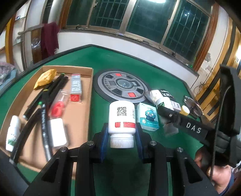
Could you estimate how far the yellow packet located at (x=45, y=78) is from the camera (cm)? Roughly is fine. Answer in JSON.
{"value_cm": 18}
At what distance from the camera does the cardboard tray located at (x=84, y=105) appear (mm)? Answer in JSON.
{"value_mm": 207}
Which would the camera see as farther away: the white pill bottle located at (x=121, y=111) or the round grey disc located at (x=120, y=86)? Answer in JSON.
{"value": "round grey disc"}
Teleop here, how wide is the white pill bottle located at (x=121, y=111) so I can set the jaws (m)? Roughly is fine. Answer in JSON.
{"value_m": 0.03}
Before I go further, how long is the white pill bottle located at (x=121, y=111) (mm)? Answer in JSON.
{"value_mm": 56}
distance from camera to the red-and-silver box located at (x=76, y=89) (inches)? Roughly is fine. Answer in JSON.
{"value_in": 8}
